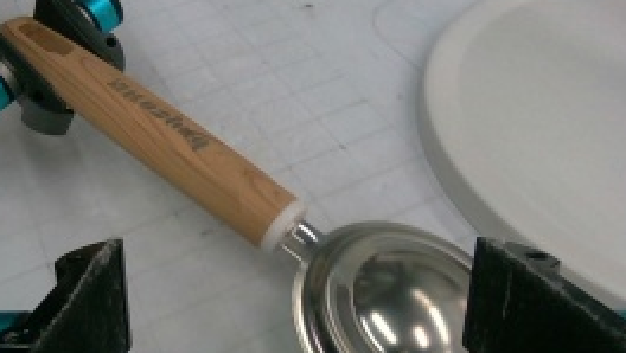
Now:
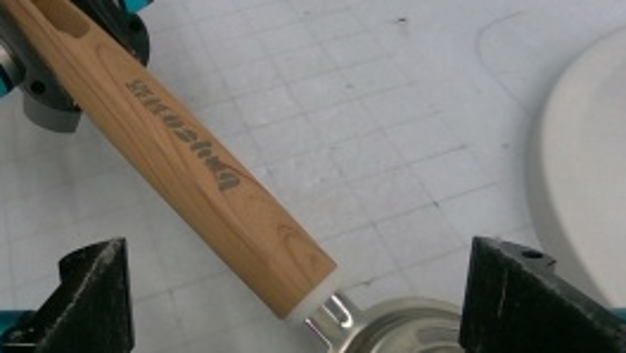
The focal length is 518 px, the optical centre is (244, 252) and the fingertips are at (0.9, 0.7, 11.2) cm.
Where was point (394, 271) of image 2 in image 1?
[310, 201]
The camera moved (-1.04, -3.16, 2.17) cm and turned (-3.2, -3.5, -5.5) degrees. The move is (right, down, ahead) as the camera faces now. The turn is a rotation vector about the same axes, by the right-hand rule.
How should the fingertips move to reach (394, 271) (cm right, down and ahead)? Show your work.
Match in image 1: (310, 201)
Lens distortion: small
Without the rotation = (310, 201) rotated by (3.2, 3.5, 5.5) degrees = (349, 179)
Disparity in y = 179 - 271 = -92 px
Pixels from centre = 179 - 252 = -73 px
Depth = (focal length × move down - pixels from centre × move ahead) / disparity = (518 × (-3.16) - (-73) × 2.17) / (-92) = (-1636.88 - (-158.41)) / (-92) = -1478.47 / (-92) = 16.1 cm
Right of the camera = (x - centre x) × depth / focal length = (394 - 244) × 16.1 / 518 = 4.7 cm
Down from the camera = (y - centre y) × depth / focal length = (271 - 252) × 16.1 / 518 = 0.6 cm
Offset = (right, down, depth) - fingertips = (4.7, 0.6, 16.1) - (0.9, 0.7, 11.2) = (3.8, -0.1, 4.9) cm
Between the fingers? no
